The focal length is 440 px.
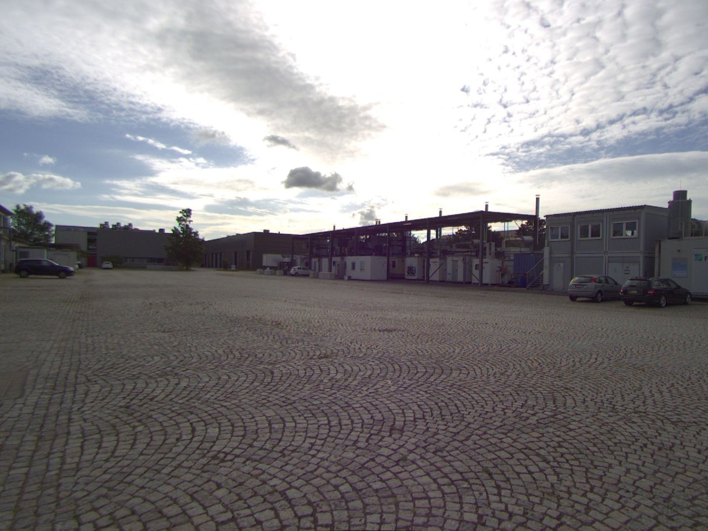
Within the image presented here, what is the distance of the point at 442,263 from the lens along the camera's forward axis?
49477 mm

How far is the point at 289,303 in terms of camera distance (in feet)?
51.1

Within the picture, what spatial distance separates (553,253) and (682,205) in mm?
9008

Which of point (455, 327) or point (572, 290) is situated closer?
point (455, 327)

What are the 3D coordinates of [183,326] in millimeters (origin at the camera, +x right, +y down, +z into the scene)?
(-3769, 1296, 9865)

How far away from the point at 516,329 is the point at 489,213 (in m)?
34.2

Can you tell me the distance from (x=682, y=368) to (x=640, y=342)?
2.14 m

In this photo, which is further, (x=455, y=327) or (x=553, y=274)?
(x=553, y=274)

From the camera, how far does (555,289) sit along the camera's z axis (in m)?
30.8

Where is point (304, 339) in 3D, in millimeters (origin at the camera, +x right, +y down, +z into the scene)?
(-904, 1315, 8068)

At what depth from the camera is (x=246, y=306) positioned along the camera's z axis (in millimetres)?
14272

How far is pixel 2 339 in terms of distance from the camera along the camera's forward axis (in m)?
8.09

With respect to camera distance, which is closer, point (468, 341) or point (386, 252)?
point (468, 341)

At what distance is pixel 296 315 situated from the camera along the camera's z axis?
12092 millimetres

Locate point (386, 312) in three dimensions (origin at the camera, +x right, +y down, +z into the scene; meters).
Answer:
(0.99, 1.37, 13.20)

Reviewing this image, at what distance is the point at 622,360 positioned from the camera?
6.72 meters

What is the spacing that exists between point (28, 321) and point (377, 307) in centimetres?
957

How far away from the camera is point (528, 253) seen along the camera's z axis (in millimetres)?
38400

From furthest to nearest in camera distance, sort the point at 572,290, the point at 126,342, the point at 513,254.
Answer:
the point at 513,254, the point at 572,290, the point at 126,342

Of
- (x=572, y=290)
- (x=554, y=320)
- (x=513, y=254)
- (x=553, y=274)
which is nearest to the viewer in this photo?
(x=554, y=320)

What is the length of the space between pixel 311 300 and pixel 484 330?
9.08 m

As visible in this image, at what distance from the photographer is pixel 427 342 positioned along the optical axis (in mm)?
7937

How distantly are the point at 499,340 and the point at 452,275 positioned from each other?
39.4 m
